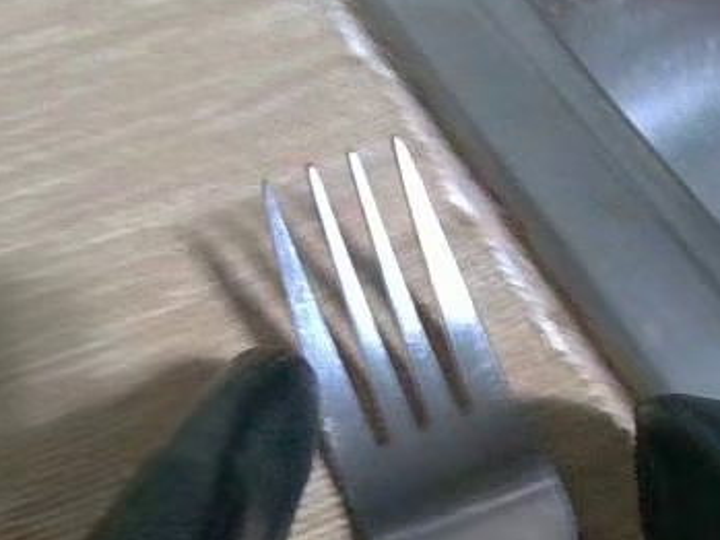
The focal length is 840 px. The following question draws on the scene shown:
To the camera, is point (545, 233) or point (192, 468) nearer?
point (192, 468)

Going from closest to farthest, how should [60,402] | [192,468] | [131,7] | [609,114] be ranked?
[192,468]
[60,402]
[609,114]
[131,7]

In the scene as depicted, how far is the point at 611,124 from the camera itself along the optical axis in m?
0.158

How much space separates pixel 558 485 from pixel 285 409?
0.038 metres

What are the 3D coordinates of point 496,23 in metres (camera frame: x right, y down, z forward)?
(0.028, -0.050, 0.177)

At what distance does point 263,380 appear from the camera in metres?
0.101

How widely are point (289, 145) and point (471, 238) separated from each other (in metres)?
0.038

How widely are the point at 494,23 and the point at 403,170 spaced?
0.047 metres

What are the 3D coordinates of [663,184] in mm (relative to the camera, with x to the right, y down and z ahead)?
(53, -15, 147)

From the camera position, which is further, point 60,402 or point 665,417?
point 60,402

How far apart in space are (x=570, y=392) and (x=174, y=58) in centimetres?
10.3

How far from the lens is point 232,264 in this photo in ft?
0.455

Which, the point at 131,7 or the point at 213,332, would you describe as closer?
the point at 213,332

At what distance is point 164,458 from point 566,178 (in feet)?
0.307

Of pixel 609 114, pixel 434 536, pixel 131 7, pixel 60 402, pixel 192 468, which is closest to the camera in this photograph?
pixel 192 468

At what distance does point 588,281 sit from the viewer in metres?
0.134

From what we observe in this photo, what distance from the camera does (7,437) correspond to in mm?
123

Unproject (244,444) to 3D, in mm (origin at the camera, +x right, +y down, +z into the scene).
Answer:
(-12, 18, 84)

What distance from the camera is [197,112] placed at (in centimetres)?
16.2

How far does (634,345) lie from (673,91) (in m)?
0.293

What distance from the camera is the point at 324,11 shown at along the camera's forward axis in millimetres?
178

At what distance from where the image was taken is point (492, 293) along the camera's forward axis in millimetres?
132

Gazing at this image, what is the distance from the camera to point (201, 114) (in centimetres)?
16.2
